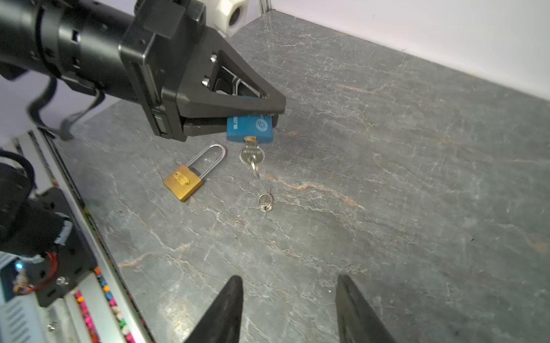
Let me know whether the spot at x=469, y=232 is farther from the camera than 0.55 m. no
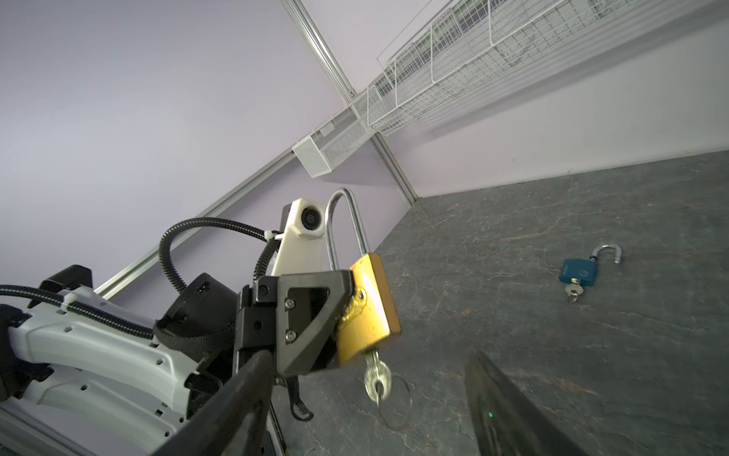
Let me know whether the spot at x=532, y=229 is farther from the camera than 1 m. no
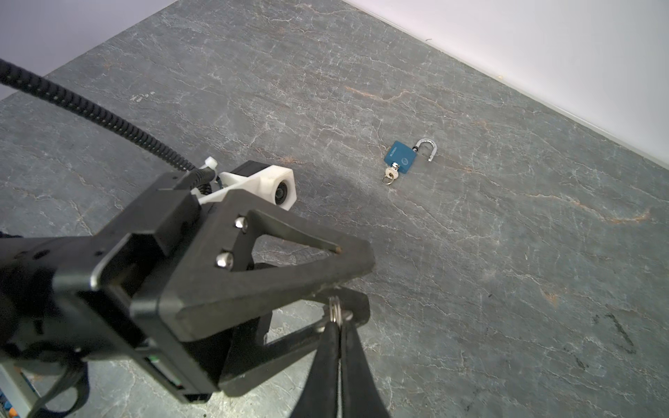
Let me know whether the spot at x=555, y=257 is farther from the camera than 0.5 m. no
